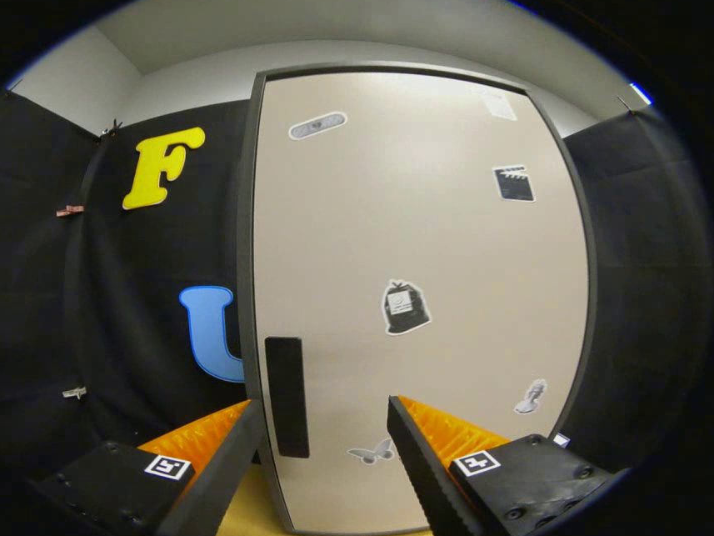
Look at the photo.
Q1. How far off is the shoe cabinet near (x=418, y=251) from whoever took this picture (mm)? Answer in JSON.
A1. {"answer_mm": 223}

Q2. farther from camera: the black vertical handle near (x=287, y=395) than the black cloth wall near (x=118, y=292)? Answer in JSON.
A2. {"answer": false}

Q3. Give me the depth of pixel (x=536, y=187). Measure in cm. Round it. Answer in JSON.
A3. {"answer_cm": 22}

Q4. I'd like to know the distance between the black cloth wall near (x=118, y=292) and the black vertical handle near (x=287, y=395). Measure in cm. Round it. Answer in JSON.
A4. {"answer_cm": 71}

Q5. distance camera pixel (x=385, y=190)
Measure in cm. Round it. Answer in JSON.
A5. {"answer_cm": 23}

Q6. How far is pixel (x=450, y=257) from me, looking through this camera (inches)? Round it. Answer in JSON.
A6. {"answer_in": 9}

